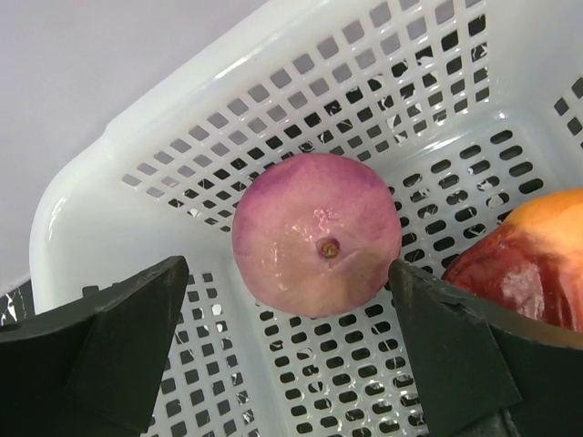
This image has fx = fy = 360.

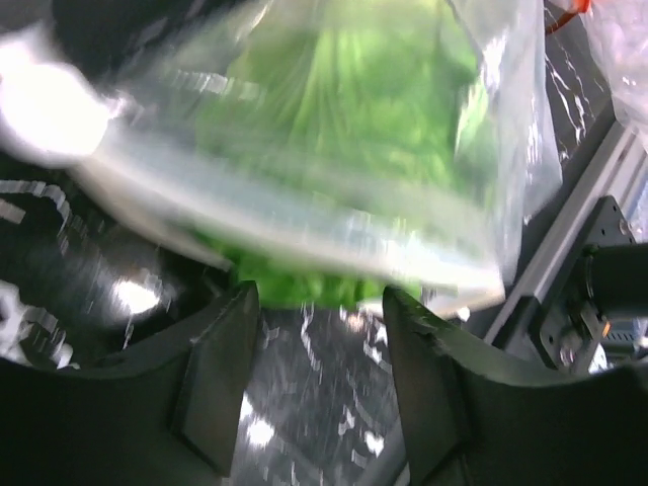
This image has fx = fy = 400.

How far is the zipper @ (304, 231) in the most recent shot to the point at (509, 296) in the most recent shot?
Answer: roughly 25.6 cm
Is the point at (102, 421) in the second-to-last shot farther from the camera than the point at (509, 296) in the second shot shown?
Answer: no
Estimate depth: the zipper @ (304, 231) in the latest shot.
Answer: roughly 10.4 cm
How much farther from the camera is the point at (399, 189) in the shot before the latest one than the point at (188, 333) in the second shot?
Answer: 10.3 cm
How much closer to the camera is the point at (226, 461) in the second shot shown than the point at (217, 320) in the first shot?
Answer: 10.3 cm
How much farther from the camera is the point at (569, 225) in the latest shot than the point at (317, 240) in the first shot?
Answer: 20.8 cm
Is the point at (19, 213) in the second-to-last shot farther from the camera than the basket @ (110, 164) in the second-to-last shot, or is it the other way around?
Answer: the point at (19, 213) in the second-to-last shot
